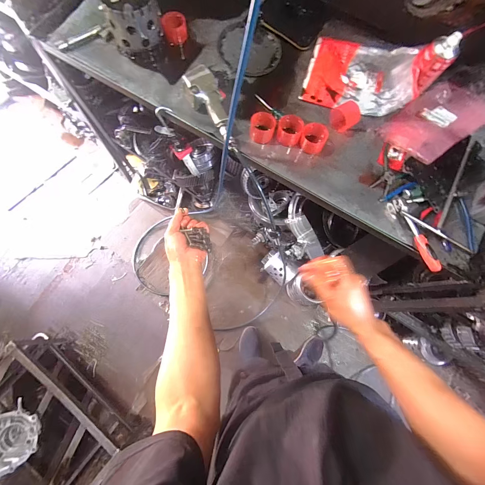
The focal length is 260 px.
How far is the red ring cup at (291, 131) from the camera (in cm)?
71.0
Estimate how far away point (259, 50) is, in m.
0.789
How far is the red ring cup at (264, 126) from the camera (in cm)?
70.0
